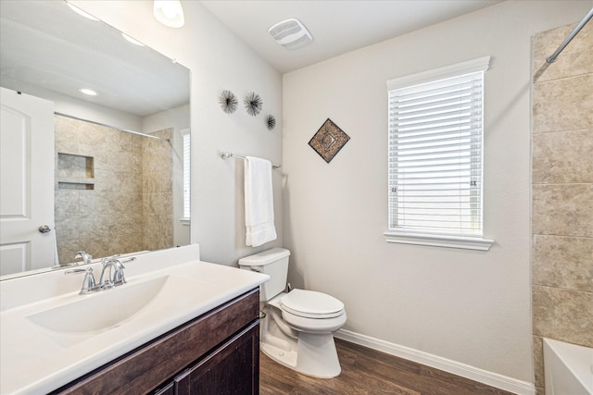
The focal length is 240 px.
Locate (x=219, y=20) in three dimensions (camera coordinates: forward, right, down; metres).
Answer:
(1.62, -0.52, -1.20)

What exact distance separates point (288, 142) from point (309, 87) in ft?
1.71

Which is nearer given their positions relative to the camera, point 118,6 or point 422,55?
point 118,6

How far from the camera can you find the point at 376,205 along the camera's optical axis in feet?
6.06

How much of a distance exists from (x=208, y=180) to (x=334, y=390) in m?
1.51

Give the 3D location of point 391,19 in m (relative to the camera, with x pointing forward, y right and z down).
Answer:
(1.60, 0.63, -1.19)

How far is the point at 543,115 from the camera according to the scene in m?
1.36

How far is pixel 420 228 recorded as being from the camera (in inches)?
68.0

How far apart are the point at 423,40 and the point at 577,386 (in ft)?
6.84

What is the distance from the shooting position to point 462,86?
158 cm

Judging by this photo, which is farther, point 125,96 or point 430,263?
point 430,263

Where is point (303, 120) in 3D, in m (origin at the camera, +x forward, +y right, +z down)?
(2.18, 0.06, -0.70)

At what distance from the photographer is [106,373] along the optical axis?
0.58m

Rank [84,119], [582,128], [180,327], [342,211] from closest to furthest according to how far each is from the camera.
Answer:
[180,327] → [84,119] → [582,128] → [342,211]

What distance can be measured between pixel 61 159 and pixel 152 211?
0.43 metres

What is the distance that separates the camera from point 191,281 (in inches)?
42.6

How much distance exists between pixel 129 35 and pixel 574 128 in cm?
235

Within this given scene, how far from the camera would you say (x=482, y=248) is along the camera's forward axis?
1.50 m

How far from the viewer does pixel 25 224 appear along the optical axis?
88 cm

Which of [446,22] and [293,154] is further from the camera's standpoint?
[293,154]

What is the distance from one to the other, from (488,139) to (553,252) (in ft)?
2.39

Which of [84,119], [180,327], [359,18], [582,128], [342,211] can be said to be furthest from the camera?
[342,211]

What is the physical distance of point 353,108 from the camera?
1936mm
